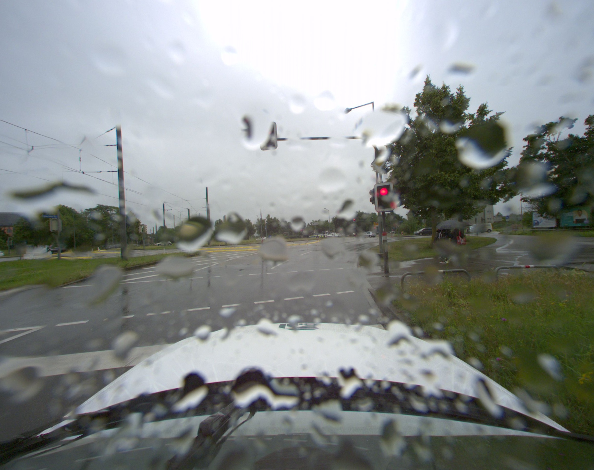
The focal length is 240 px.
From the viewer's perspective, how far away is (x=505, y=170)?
20.4 m

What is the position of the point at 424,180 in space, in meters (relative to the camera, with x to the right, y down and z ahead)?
(7.86, -3.32, 14.61)

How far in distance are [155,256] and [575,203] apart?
1954 inches

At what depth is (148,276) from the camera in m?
8.87

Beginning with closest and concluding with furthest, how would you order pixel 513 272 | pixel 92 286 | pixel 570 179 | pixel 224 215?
pixel 513 272, pixel 92 286, pixel 224 215, pixel 570 179

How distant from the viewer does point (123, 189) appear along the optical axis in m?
14.5

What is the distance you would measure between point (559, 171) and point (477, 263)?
42346 mm

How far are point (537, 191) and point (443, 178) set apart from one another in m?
40.2

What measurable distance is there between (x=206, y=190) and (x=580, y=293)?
36511 millimetres

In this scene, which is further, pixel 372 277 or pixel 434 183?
pixel 434 183

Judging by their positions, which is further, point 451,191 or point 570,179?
point 570,179

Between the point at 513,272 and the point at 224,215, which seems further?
the point at 224,215

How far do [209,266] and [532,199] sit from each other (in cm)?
4829

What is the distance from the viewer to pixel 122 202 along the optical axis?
14467 mm

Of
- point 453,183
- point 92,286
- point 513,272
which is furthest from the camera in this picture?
point 453,183

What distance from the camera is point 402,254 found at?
1393 cm

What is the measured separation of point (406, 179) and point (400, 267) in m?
8.23

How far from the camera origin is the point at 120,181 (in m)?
14.5

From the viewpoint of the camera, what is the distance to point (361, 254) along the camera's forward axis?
14403 mm

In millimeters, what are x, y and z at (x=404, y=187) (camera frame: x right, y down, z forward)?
(7328, -3179, 16108)

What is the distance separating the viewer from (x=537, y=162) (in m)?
37.1

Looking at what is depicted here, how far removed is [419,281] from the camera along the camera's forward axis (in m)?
5.49

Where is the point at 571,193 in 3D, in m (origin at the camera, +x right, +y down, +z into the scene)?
(37.29, -5.52, 32.39)
